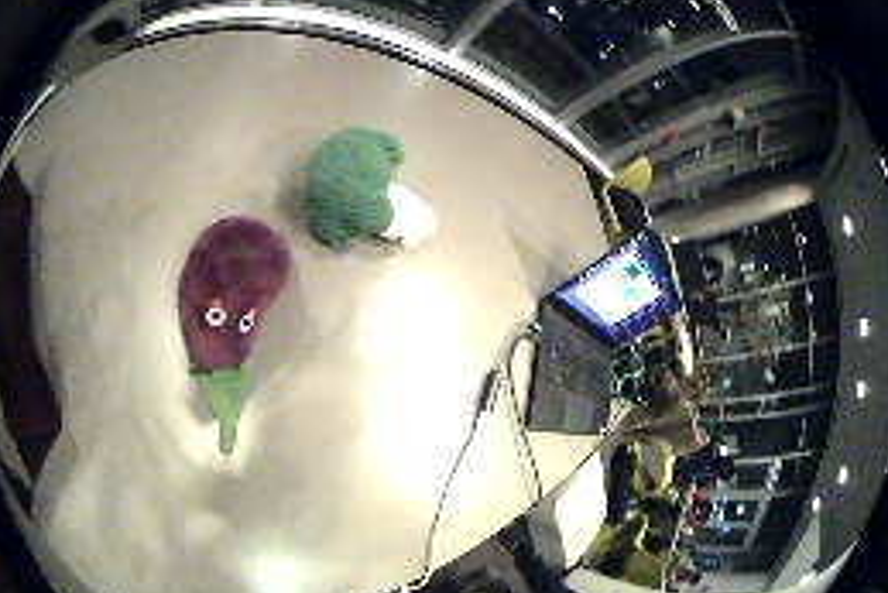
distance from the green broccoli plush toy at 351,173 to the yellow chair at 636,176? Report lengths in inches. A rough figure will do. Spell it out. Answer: Eighty-nine inches
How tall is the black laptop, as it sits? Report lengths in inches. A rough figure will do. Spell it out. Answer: Eight inches
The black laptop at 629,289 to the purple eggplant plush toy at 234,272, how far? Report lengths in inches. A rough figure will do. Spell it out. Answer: Twenty-four inches
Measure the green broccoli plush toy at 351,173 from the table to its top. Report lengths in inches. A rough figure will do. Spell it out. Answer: Four inches
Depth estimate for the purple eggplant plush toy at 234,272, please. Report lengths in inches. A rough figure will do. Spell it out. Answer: Six inches
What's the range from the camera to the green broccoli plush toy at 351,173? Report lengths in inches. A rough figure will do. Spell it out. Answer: Nine inches
